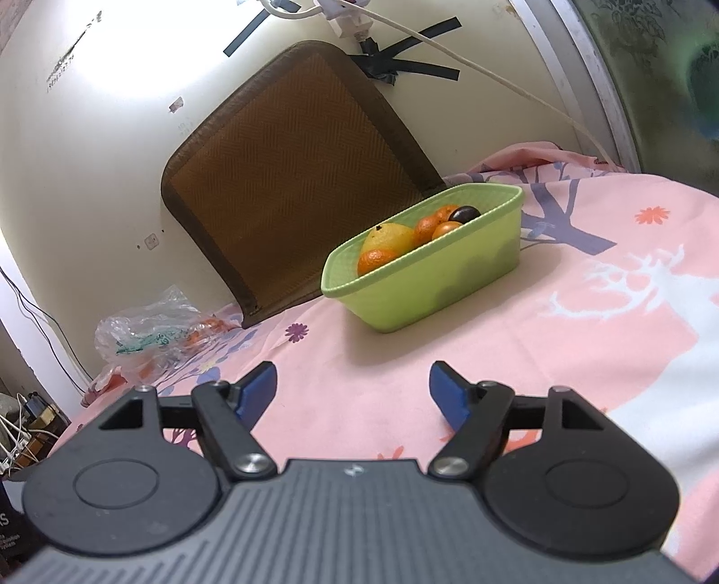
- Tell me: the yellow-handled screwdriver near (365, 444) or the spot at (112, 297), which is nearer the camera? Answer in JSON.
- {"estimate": null}
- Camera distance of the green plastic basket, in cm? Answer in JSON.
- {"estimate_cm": 23.1}
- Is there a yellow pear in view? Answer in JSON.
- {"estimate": true}
